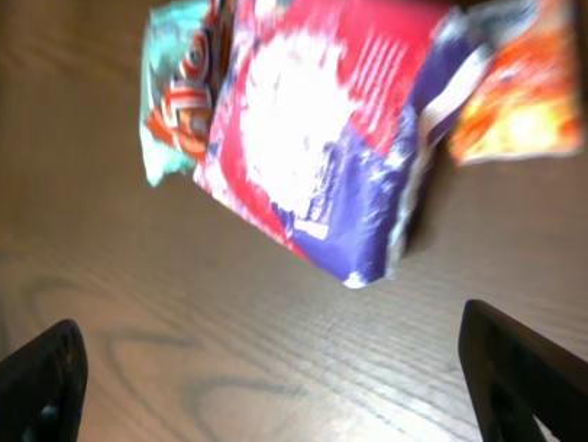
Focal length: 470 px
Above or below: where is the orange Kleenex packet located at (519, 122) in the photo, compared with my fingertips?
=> above
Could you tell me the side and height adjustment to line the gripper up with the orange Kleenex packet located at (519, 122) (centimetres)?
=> right by 11.1 cm; up by 1.0 cm
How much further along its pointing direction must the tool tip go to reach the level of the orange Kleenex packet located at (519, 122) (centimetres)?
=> 12.1 cm
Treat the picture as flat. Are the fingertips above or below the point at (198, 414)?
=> above
